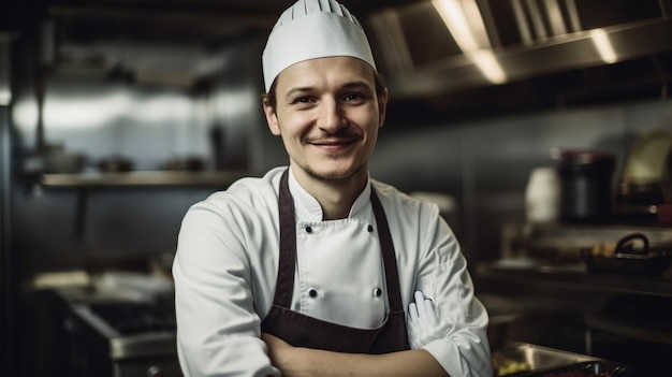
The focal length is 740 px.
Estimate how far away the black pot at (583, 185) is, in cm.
334.2
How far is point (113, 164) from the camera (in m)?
4.398
